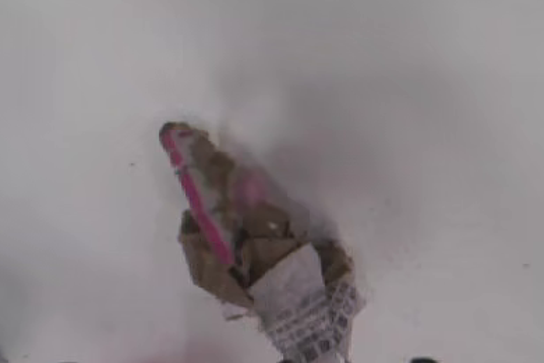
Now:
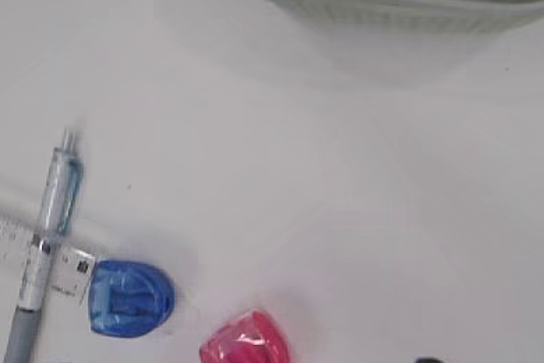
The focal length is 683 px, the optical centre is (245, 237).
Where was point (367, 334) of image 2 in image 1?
out of view
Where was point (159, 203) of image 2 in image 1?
out of view
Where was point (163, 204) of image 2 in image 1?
out of view
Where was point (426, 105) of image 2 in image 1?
[505, 6]
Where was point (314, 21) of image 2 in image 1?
out of view
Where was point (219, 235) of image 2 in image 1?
[71, 254]
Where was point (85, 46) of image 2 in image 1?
out of view
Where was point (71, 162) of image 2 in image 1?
out of view
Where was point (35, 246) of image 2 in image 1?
out of view
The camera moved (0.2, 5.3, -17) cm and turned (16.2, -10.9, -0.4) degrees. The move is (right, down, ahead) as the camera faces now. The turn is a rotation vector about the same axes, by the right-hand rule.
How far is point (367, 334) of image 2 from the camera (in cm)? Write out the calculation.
Same point in image 1: out of view, so can't triangulate
Depth ≈ 32.5 cm
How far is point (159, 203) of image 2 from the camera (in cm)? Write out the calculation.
Same point in image 1: out of view, so can't triangulate
Depth ≈ 34.1 cm
